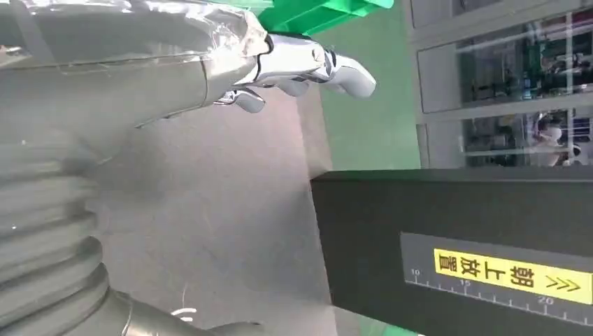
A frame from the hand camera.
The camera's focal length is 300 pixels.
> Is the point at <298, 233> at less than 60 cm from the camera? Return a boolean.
True
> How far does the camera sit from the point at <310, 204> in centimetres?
30.2
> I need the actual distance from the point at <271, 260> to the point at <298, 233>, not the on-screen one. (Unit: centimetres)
3.9
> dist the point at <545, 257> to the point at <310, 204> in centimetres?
18.7
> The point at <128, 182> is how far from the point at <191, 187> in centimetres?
4.0
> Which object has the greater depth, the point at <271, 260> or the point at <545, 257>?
point at <271, 260>
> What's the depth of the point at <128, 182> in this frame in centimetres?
17.1
